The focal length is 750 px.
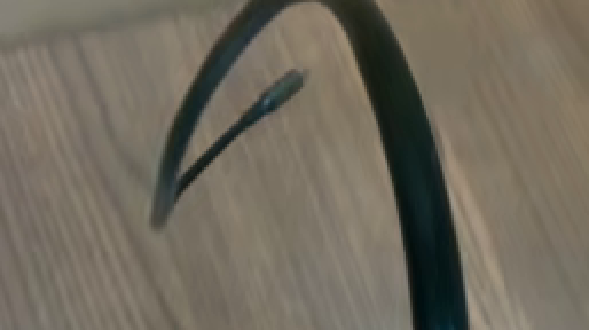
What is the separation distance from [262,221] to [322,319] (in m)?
0.062

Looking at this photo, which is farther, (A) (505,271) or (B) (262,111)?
(B) (262,111)

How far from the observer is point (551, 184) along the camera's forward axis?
42.6 centimetres

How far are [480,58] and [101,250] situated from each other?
0.242 m

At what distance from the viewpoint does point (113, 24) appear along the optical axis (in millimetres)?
455

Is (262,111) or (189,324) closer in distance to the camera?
(189,324)

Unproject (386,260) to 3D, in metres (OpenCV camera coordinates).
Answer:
(0.050, 0.052, 0.406)

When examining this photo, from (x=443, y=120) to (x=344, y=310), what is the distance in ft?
0.422

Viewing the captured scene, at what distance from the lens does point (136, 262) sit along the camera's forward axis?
0.402m

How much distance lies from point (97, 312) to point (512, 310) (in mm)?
214

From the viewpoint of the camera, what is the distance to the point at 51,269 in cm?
39.9

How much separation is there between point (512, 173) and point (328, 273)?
0.409 ft

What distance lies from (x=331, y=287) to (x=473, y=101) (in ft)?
0.471

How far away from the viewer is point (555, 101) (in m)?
0.448

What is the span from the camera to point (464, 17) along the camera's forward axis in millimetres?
467

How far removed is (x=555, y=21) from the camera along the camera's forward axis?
0.470 metres

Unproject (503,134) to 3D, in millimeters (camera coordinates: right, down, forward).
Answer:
(125, -19, 438)

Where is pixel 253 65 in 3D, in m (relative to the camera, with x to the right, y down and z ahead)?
(-0.021, -0.056, 0.447)

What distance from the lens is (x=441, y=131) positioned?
1.433ft

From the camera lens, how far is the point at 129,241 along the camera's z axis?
15.97 inches
